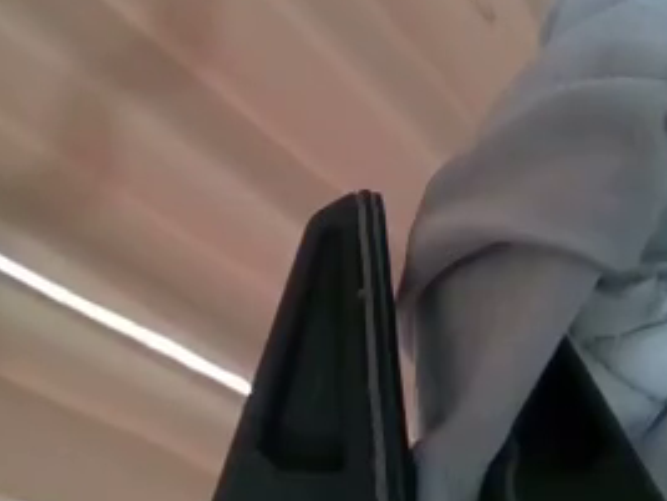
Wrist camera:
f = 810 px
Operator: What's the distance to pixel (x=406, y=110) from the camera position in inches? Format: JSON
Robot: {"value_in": 38.5}
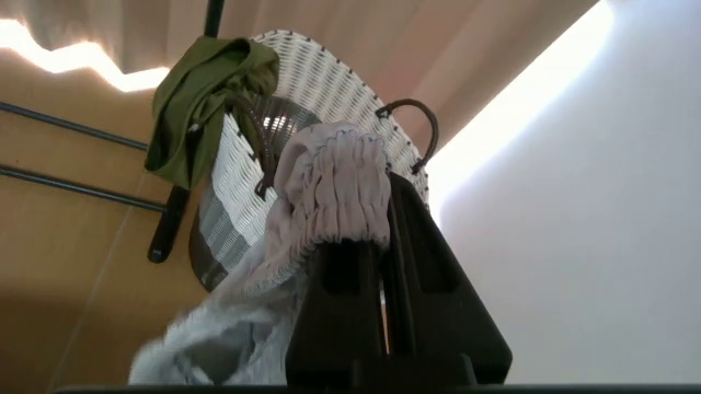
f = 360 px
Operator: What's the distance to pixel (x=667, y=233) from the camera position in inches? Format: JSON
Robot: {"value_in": 22.4}
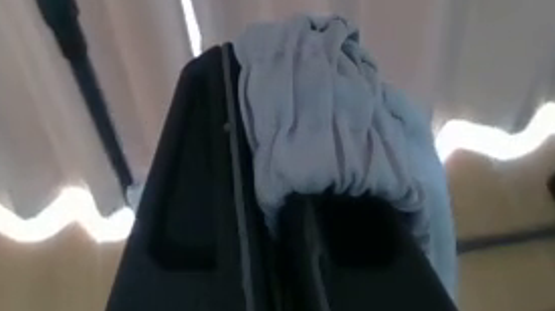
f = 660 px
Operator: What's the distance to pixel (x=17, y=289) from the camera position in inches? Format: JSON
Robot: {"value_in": 49.1}
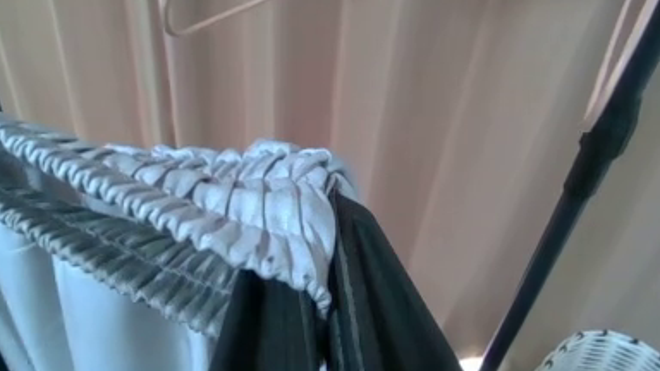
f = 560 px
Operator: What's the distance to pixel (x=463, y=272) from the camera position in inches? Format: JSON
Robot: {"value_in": 42.5}
